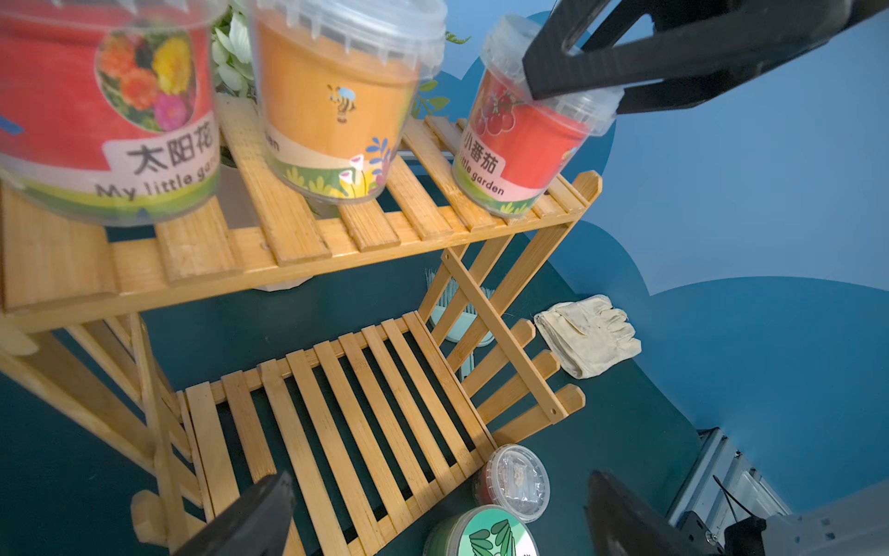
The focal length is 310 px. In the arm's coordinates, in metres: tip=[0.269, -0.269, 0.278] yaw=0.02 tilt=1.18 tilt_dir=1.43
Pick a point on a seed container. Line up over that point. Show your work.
Seed container: at (522, 143)
Spot straight below the gripper: (339, 541)
Offset right in the image ≈ 0.022 m
Offset up in the image ≈ 0.122 m
Image right, in the arm's axes = (cos(yaw), sin(yaw)) = (cos(0.02), sin(0.02)) = (1.000, 0.020)
Image up, in the arm's axes = (-sin(yaw), cos(yaw)) = (-0.020, 1.000)
Move = offset right × image right + offset up × image up = 0.022 × (1.000, 0.020) + 0.122 × (-0.020, 1.000) = (0.020, 0.122) m
New position = tip + move = (0.269, -0.269) + (0.020, 0.122) = (0.289, -0.147) m
Distance to move = √(0.020² + 0.122²) = 0.124 m
Lined up already (within 0.02 m)? 0.124 ≥ 0.02, so no
